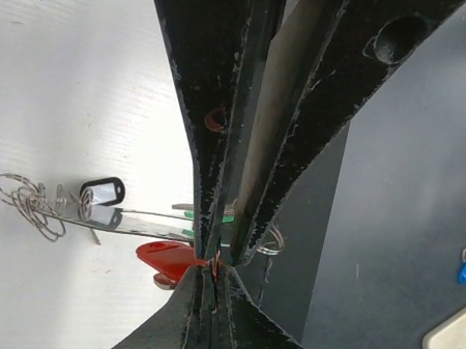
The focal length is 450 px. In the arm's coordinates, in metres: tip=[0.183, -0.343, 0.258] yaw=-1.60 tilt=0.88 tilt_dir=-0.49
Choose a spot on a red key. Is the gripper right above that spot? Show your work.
Red key: pixel (167, 261)
Where the gripper would land: (76, 213)
Gap right in the image ≈ -0.009 m, after correcting for the viewing angle (in raw pixels, the point is right of the landing spot)
Gap up in the image ≈ 0.002 m
Image right, in the arm's axes = (cos(yaw), sin(yaw)) = (cos(-1.60), sin(-1.60)) = (-0.029, -1.000)
Image up, in the arm's axes = (-sin(yaw), cos(yaw)) = (1.000, -0.029)
Move = gap right × image right + gap up × image up = -0.009 × (-0.029, -1.000) + 0.002 × (1.000, -0.029) = (0.002, 0.009) m
New position = tip + move = (0.183, -0.343) + (0.002, 0.009) = (0.185, -0.334) m
Distance to move = √(0.002² + 0.009²) = 0.009 m
Lined up (within 0.02 m)? 0.009 < 0.02, so yes
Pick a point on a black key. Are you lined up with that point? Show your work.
Black key: pixel (103, 191)
Where the gripper would land: (76, 213)
Gap right in the image ≈ 0.020 m
Gap up in the image ≈ 0.018 m
Image right, in the arm's axes = (cos(yaw), sin(yaw)) = (cos(-1.60), sin(-1.60)) = (-0.029, -1.000)
Image up, in the arm's axes = (-sin(yaw), cos(yaw)) = (1.000, -0.029)
Move = gap right × image right + gap up × image up = 0.020 × (-0.029, -1.000) + 0.018 × (1.000, -0.029) = (0.017, -0.021) m
New position = tip + move = (0.183, -0.343) + (0.017, -0.021) = (0.200, -0.364) m
Distance to move = √(0.017² + (-0.021)²) = 0.027 m
Lined up (within 0.02 m)? 0.027 ≥ 0.02, so no
